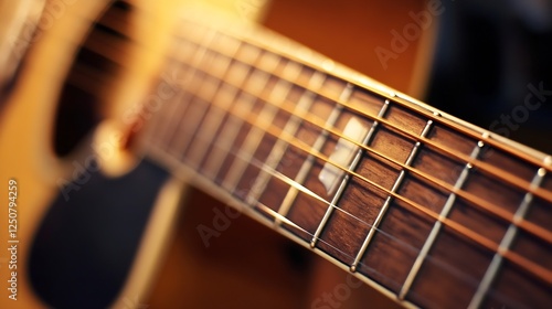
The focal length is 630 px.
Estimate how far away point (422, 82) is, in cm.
21.9
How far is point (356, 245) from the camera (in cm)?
17.7
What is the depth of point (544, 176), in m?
0.157
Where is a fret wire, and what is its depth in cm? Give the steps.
Position in the image: (438, 224)
Edge pixels: (400, 298), (481, 141)
Size in pixels = sqrt((481 - 400)**2 + (298 - 141)**2) = 177 px
Physical size ~ 4.7 cm
Distance from the camera = focal length * physical size / size in pixels = 630 * 4.7 / 177 = 16.7 cm
